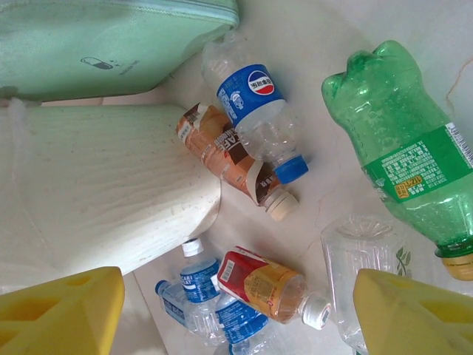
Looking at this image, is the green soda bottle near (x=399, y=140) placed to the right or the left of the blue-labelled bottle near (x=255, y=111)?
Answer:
right
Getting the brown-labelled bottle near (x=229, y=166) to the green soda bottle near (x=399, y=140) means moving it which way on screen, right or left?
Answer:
right
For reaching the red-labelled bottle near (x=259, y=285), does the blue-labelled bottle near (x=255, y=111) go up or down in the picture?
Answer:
down
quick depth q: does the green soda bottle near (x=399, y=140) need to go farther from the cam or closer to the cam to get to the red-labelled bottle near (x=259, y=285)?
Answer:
farther
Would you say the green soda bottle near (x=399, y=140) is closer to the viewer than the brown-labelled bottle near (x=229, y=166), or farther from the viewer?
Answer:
closer
